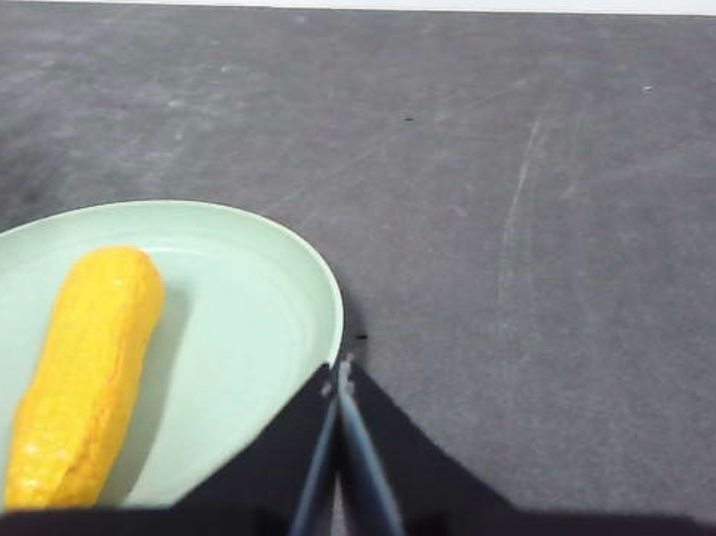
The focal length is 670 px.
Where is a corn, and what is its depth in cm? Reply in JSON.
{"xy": [70, 422], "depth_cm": 22.7}
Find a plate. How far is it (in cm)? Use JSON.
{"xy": [253, 314], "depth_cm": 31.5}
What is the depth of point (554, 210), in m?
0.393
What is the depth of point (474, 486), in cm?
8.5
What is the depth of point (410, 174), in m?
0.434
